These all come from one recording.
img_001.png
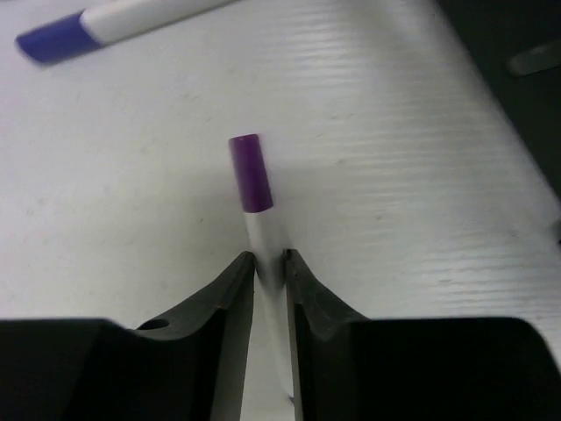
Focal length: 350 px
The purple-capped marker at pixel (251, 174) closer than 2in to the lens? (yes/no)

No

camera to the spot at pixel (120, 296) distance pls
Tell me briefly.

It's about 6.4in away.

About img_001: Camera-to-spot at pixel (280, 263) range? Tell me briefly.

That's 5.8in.

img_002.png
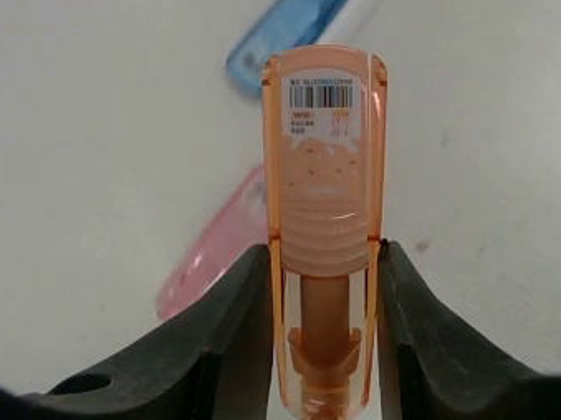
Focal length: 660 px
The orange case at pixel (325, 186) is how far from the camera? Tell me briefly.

Estimated at 6.2in.

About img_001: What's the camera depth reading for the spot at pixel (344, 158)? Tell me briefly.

Roughly 5.4in from the viewpoint.

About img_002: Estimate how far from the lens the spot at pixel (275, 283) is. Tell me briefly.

Maybe 5.6in.

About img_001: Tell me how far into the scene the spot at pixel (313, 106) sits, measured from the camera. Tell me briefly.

5.3in, roughly.

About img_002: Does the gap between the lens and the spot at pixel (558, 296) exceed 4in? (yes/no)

Yes

